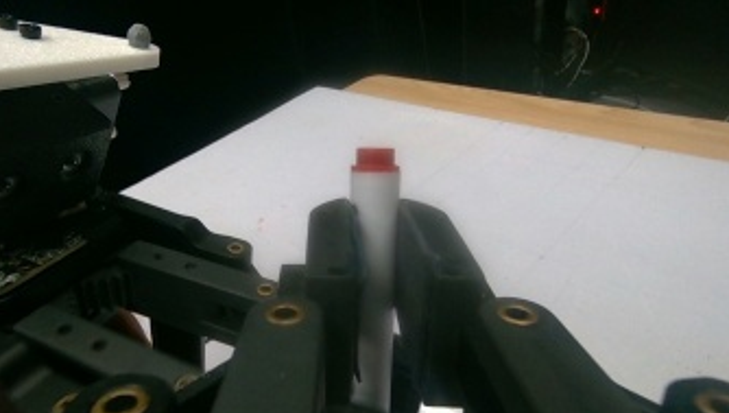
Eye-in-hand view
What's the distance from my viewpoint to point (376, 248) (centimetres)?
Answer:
9.5
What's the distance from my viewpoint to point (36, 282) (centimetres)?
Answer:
10.7
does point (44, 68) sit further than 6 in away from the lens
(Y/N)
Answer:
N.
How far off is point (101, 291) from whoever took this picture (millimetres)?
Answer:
124
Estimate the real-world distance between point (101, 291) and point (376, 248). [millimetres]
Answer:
81
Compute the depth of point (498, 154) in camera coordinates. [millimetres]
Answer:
408
